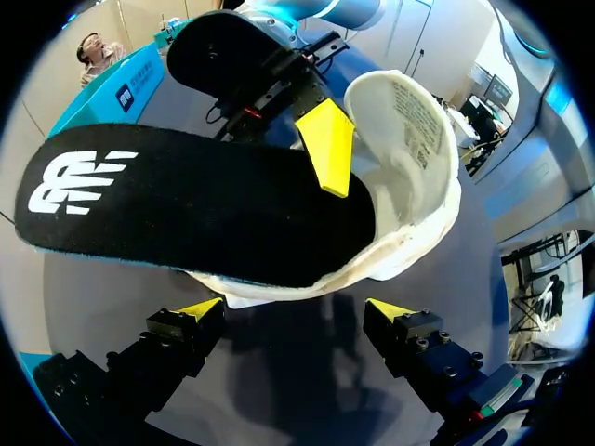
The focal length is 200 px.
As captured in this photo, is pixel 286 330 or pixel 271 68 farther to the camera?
pixel 286 330

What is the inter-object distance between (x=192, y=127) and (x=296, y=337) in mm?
330

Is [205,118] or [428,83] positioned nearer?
[205,118]

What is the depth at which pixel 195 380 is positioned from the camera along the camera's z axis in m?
0.140

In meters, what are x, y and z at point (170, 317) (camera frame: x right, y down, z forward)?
(-0.051, 0.037, 0.063)

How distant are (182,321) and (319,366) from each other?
0.497 feet

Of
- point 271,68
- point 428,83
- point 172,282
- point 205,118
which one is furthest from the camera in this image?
point 428,83

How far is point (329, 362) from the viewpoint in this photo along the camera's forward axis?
158mm

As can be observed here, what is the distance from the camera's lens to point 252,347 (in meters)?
0.160

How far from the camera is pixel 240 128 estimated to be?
12.5cm

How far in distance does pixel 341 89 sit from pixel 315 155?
346mm

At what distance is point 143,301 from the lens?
165mm

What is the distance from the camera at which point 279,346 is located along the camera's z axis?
0.533ft

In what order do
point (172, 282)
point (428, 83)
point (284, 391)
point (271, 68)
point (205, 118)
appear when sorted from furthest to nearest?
point (428, 83) > point (205, 118) > point (172, 282) > point (284, 391) > point (271, 68)

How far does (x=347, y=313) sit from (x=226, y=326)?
0.392ft

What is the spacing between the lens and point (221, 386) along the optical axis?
14.1 cm

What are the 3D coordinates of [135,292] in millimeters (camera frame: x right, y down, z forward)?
(-192, 78, 167)

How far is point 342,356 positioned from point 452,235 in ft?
0.706

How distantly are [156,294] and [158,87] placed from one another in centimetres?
52.6

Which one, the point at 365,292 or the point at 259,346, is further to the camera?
the point at 365,292

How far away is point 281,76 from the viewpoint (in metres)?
0.098

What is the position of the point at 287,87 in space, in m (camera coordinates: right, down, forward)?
(-0.005, -0.085, 0.097)

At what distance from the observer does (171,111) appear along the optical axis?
282 mm
